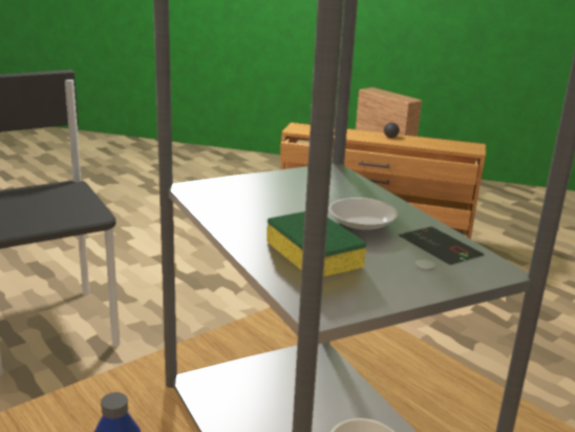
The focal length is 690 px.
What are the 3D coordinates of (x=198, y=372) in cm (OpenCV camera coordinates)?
(-13.8, 24.4, 106.7)

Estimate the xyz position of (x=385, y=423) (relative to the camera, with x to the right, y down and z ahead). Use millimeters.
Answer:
(139, 294, 982)

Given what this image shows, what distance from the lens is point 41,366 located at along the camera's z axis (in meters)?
2.176

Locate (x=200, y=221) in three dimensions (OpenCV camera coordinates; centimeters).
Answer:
(-10.4, 0.6, 82.4)

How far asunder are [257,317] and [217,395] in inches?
9.83

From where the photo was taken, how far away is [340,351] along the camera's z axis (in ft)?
3.817

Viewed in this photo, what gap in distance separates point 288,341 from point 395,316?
556mm

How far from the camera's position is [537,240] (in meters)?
0.708

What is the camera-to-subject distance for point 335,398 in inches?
40.37

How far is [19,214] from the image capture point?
83.95 inches

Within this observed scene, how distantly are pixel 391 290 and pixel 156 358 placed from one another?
556 millimetres

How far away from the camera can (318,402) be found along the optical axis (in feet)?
3.335

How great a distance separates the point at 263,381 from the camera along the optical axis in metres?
1.056

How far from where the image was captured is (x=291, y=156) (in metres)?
2.875

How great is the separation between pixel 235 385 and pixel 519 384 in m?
0.438

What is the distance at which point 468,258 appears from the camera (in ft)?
2.504
